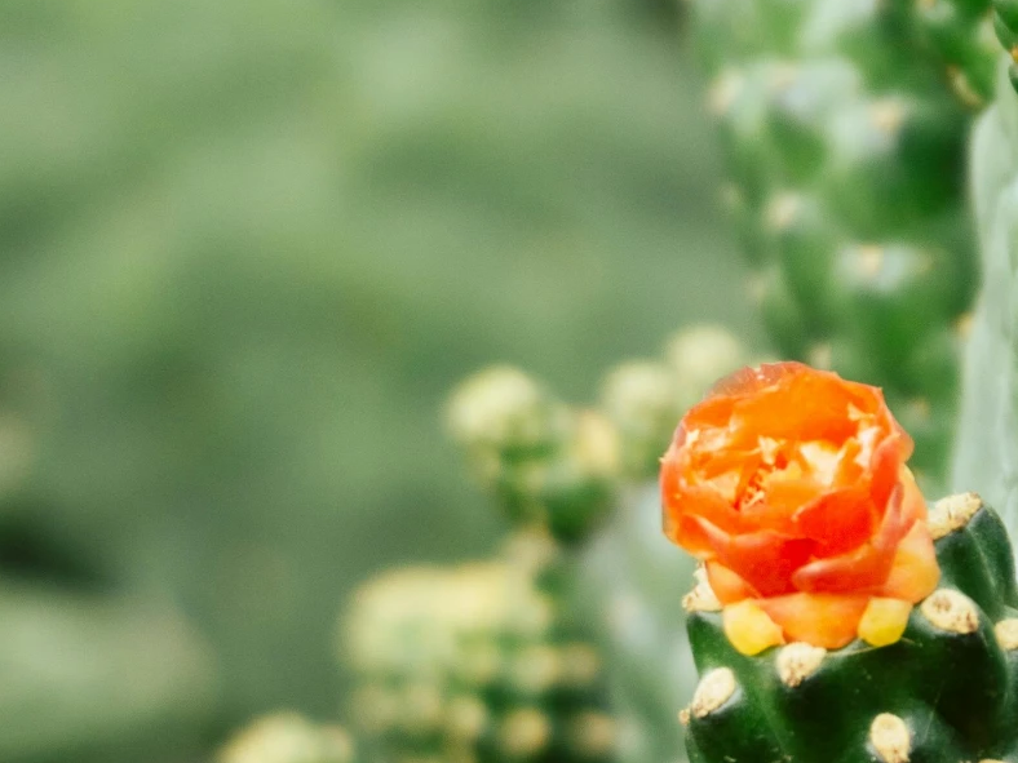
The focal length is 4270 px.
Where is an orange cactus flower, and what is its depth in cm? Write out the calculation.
Pixel: (800, 509)
Edges: (724, 378), (885, 643)
Size in pixels = sqrt((885 - 724)^2 + (643 - 378)^2) = 310 px
Real size: about 2.4 cm
Distance = focal length * real size / size in pixels = 4270 * 2.4 / 310 = 33.1 cm
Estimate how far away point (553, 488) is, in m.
0.54
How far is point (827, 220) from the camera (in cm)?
48.8
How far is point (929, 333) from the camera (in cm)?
48.6
